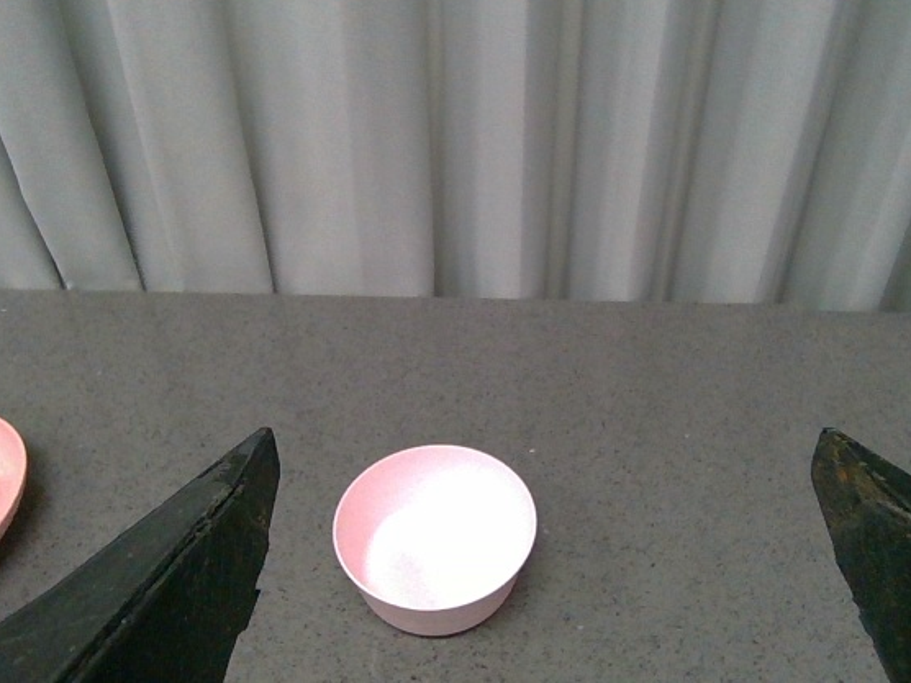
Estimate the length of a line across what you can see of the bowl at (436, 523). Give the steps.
True size ≈ 12.1 cm
Edges: (387, 622), (473, 449)
Size in pixels = sqrt((473 - 387)^2 + (622 - 449)^2) = 193 px
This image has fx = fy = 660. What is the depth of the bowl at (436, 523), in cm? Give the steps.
Distance from the camera = focal length * true size / size in pixels = 660 * 12.1 / 193 = 41.4 cm
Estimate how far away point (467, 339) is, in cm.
64.6
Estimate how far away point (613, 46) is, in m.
0.60
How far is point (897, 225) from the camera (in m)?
0.67
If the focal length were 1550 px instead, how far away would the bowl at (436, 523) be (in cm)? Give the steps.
Distance from the camera = focal length * true size / size in pixels = 1550 * 12.1 / 193 = 97.2 cm
